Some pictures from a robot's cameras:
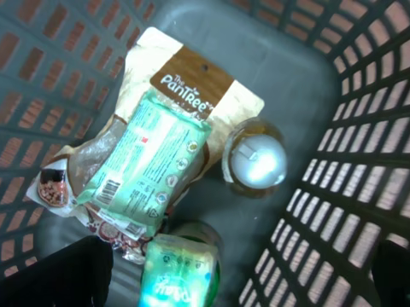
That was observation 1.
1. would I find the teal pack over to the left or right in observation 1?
Left
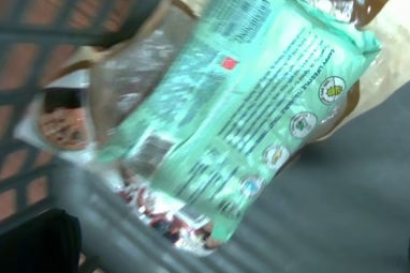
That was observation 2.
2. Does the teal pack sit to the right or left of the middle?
Right
